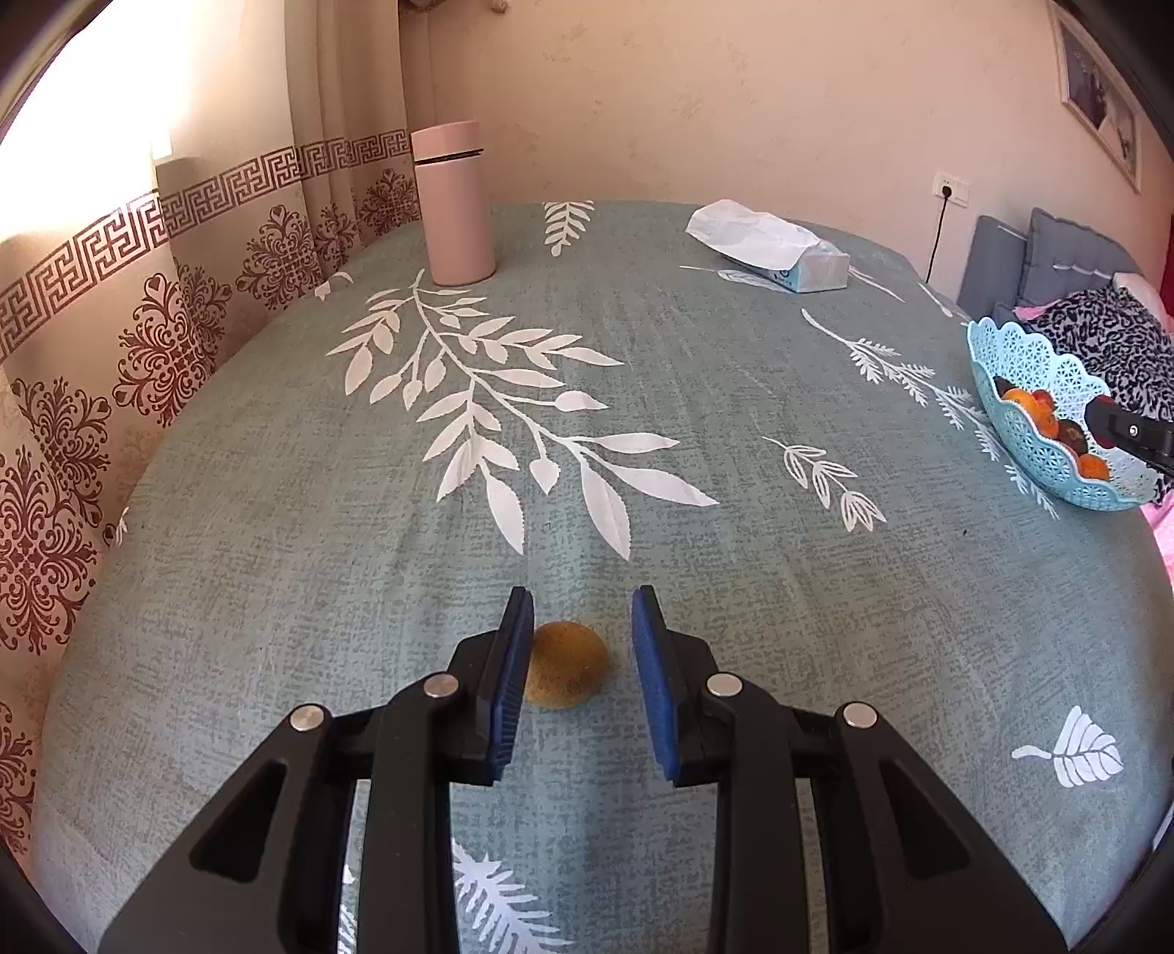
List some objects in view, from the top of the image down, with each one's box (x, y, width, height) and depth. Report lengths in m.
- pink tumbler: [412, 121, 83, 164]; 0.327 m
- tissue box: [743, 239, 107, 54]; 0.362 m
- brown round fruit: [525, 621, 85, 88]; 0.122 m

